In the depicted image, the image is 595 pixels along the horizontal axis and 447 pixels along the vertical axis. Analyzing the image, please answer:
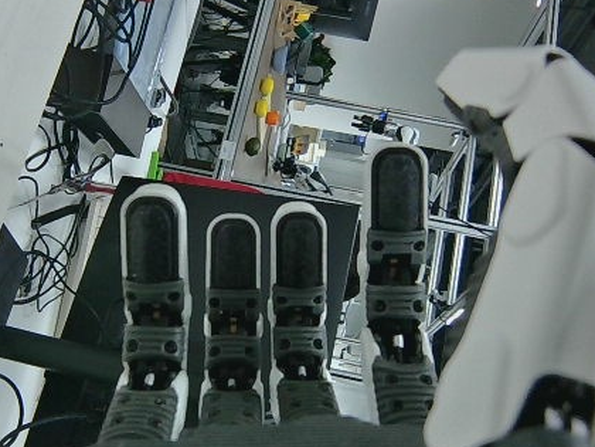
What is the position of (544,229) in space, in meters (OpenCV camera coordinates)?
(0.034, 0.001, 0.095)

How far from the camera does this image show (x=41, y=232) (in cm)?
89.2

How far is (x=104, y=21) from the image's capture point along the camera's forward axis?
83.8 cm

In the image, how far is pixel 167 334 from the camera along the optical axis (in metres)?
0.189

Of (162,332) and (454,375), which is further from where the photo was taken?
(162,332)

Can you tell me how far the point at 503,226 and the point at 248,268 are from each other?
12.9cm

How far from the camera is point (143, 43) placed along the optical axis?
1053 mm

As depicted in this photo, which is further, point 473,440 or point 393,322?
point 393,322

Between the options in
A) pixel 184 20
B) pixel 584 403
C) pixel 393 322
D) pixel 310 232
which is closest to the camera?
pixel 584 403

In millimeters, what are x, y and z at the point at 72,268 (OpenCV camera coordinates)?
(-354, 71, 1012)

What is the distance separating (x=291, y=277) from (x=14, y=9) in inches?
18.65

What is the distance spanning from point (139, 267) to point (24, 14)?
1.597 ft

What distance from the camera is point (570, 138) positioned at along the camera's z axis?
0.099m

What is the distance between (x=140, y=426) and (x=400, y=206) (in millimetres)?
94

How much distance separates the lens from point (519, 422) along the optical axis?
3.51 inches

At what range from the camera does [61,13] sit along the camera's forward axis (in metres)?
0.659

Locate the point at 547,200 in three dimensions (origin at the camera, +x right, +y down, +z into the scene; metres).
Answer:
(0.035, -0.003, 0.096)

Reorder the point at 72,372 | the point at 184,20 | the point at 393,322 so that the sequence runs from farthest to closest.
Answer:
the point at 184,20 > the point at 72,372 > the point at 393,322

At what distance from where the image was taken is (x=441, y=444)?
9.5cm

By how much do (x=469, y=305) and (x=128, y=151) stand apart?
3.136 ft

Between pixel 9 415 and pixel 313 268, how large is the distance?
79.7 centimetres

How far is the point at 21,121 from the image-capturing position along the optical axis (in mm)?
615

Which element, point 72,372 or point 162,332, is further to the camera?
point 72,372
